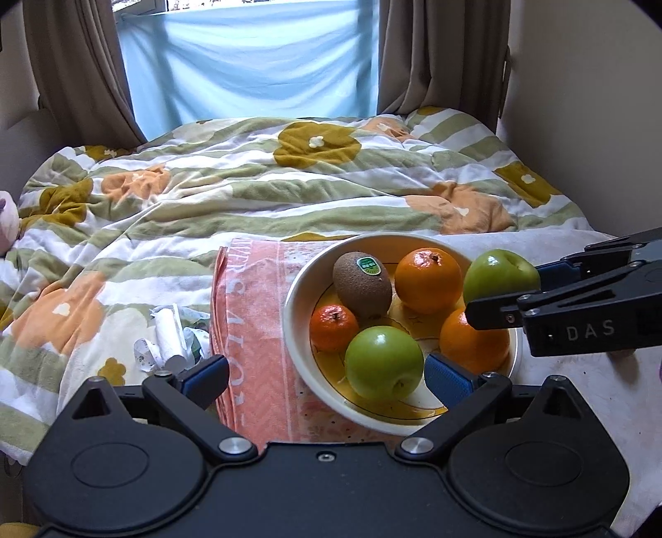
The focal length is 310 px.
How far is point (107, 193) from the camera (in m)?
0.721
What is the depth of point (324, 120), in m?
1.131
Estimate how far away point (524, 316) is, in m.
0.110
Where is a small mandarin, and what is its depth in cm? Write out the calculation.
Position in the image: (333, 326)
Edge pixels: (317, 349), (345, 307)
Span in pixels = √((345 − 317)² + (349 − 307)²) = 50 px
Real span ≈ 3.9 cm
Depth = focal length × real span ÷ span in pixels = 310 × 3.9 ÷ 50 = 24.2 cm
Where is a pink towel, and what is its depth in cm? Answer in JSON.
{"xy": [248, 314], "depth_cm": 28.0}
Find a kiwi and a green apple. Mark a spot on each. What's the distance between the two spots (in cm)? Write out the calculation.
Kiwi: pixel (362, 284), depth ≈ 24.9 cm
Green apple: pixel (382, 362), depth ≈ 17.9 cm
Offset across the image ≈ 4.8 cm
Depth offset = 24.9 − 17.9 = 7.0 cm
Distance = √(offset across the image² + depth offset²) = √(4.8² + 7.0²) = 8.5 cm
